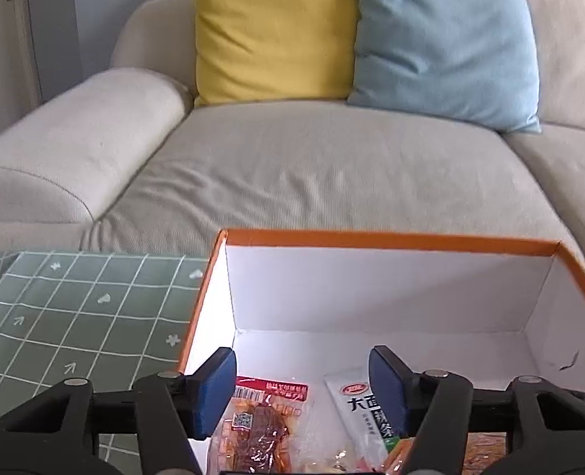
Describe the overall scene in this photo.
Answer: An open box with a white interior and an orange rim holds several packaged items, with dark gripper fingers reaching in from the bottom of the view. Behind it is a light-coloured sofa with a couple of cushions, and a green cloth lies to the left.
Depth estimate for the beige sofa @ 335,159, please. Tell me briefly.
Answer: I'd estimate 67.6 cm.
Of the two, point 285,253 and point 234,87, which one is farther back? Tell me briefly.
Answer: Point 234,87.
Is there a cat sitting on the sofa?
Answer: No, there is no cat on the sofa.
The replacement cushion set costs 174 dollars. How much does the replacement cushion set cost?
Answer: 174 dollars
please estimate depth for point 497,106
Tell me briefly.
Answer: Depth: 82.5 cm.
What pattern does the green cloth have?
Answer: It has a grid of thin, light lines.
